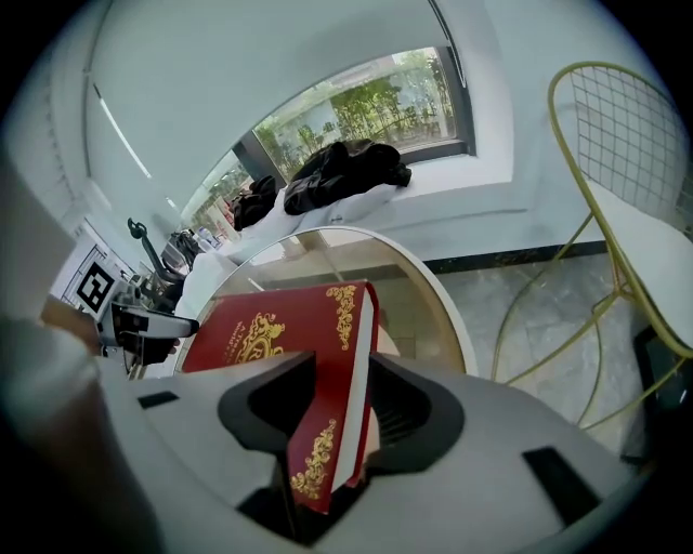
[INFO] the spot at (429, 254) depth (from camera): 55 cm
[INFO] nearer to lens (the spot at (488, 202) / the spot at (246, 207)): The spot at (488, 202)
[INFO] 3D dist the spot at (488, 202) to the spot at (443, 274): 34 cm
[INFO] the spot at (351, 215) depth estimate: 45 cm
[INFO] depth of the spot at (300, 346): 12 cm
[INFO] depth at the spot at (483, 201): 36 cm
